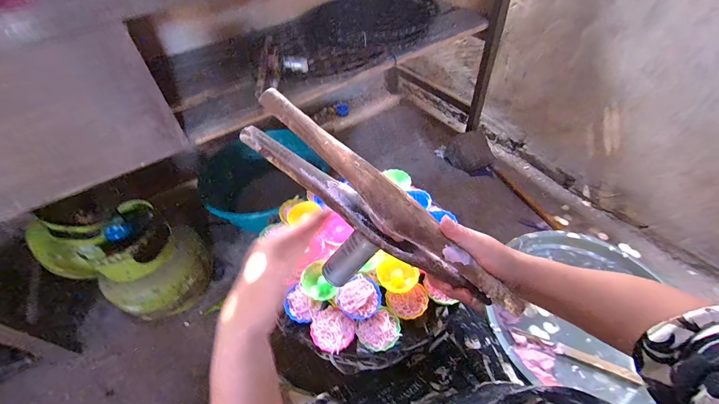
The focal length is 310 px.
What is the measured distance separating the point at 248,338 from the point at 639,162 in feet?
3.584

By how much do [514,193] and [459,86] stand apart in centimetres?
54.2

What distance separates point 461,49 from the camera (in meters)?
1.215

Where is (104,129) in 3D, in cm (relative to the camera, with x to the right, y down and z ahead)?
(-48.9, -13.9, 59.4)

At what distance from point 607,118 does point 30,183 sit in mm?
1344

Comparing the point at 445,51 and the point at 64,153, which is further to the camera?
the point at 445,51

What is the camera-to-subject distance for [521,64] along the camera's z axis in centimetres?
104.4

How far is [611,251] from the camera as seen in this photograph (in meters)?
0.734

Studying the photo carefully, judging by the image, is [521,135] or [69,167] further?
[521,135]

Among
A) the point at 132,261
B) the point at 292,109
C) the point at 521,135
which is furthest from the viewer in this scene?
the point at 521,135

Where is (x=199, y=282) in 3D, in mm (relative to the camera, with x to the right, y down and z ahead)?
(-446, 225, 863)

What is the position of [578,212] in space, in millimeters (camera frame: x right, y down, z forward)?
(736, 35, 1042)

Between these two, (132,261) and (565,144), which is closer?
(132,261)

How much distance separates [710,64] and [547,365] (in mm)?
773

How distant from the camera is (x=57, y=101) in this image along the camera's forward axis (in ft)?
1.743

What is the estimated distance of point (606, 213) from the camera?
0.990 metres

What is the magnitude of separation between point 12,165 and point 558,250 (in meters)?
1.152

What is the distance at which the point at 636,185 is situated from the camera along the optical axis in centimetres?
89.2

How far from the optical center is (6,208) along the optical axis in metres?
0.562

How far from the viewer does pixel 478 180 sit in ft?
3.729

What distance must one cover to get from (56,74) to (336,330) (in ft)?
2.013

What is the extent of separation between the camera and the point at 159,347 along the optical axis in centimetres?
84.8

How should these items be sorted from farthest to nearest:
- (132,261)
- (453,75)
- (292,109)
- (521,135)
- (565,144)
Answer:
1. (453,75)
2. (521,135)
3. (565,144)
4. (132,261)
5. (292,109)
